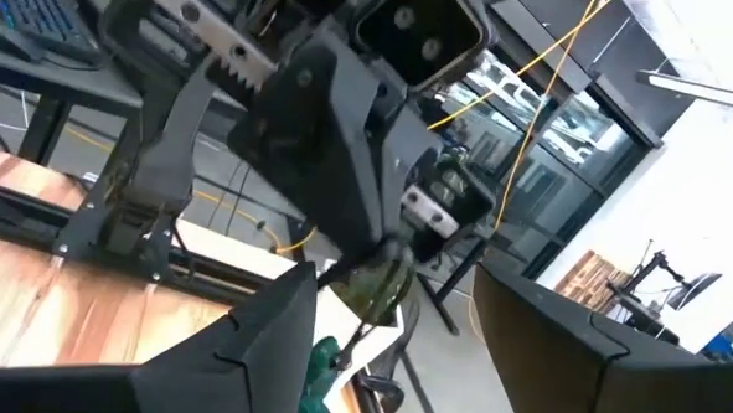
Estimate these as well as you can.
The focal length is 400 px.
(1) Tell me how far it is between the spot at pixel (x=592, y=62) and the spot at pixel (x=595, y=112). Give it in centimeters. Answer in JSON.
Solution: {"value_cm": 60.9}
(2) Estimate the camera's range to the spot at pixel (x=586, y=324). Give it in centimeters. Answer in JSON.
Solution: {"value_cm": 6.9}
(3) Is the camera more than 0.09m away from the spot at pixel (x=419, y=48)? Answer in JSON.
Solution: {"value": true}
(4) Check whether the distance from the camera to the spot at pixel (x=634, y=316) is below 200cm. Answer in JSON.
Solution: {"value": false}
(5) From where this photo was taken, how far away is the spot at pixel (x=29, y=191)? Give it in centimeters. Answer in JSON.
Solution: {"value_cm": 53.3}
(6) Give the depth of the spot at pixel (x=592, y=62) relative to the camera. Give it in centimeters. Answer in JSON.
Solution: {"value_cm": 367.6}
